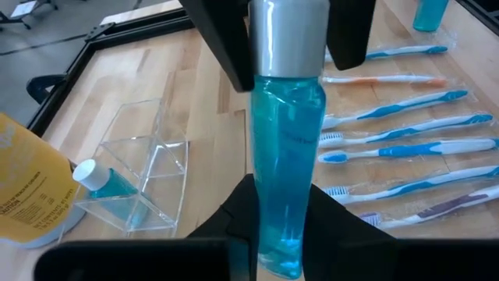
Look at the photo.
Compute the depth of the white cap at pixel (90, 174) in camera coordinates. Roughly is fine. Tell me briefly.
Roughly 232 millimeters from the viewpoint.

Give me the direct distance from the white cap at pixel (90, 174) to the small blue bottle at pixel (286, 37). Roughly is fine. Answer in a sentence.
It comes to 237 millimeters.

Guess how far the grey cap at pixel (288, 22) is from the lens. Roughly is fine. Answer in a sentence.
It's about 64 millimeters away.

